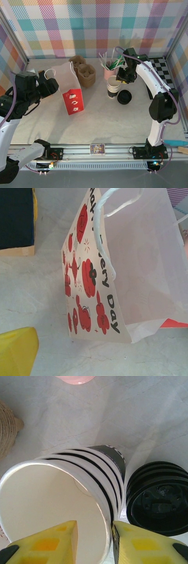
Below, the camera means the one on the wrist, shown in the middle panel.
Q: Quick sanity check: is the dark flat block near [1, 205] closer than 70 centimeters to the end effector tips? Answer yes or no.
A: Yes
